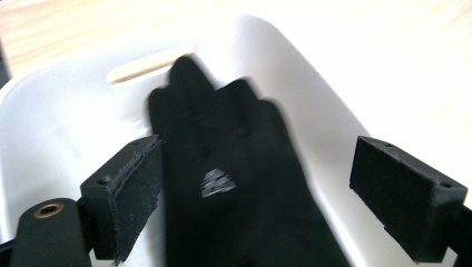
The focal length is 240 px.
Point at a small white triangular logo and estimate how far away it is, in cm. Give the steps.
Position in the image: (217, 183)
Endpoints: (202, 185), (230, 177)
Apparent span = √((230 - 202)² + (185 - 177)²) = 29 px
Actual span ≈ 2.6 cm
Depth = focal length · actual span / apparent span = 240 · 2.6 / 29 = 21.5 cm
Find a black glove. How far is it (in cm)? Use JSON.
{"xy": [245, 219], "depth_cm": 20.5}
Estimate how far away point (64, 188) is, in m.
0.202
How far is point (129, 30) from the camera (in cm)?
29.2
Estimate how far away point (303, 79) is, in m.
0.200
